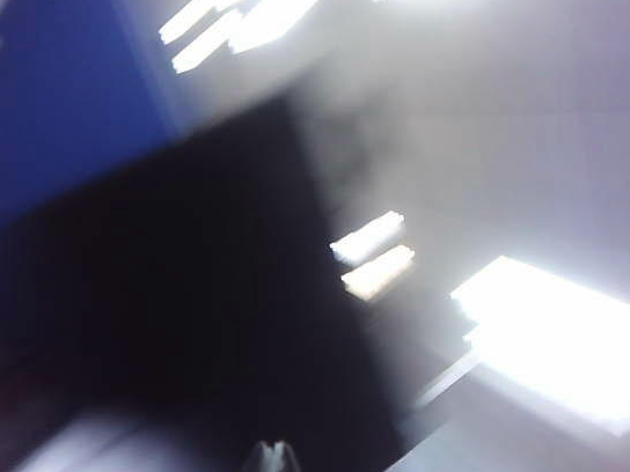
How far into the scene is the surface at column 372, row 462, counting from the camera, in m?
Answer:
0.779 m
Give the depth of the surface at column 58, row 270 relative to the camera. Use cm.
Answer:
59.4 cm
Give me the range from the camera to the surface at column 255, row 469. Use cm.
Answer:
8.6 cm
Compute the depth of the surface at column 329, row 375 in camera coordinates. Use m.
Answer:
0.726 m
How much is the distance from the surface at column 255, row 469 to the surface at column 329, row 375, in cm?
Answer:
65.9 cm
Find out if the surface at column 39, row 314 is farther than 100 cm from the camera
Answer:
no
